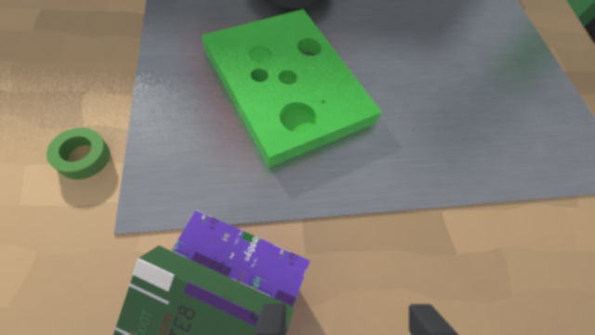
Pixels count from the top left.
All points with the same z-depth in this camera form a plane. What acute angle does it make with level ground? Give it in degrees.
approximately 29°
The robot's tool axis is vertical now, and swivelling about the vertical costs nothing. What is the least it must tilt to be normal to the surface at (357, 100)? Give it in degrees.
approximately 0°
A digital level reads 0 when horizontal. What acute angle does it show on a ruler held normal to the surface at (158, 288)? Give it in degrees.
approximately 52°
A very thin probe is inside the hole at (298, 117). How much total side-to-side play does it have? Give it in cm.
approximately 4.6 cm
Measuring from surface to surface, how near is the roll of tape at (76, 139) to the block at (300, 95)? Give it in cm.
approximately 15.4 cm
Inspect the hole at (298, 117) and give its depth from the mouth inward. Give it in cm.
approximately 1.3 cm
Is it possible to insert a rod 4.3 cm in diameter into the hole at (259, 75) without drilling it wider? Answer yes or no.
no
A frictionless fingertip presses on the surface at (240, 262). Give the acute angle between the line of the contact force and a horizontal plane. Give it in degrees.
approximately 90°
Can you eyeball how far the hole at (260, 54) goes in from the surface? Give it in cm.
approximately 0.5 cm
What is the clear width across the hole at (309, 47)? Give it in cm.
approximately 3.5 cm
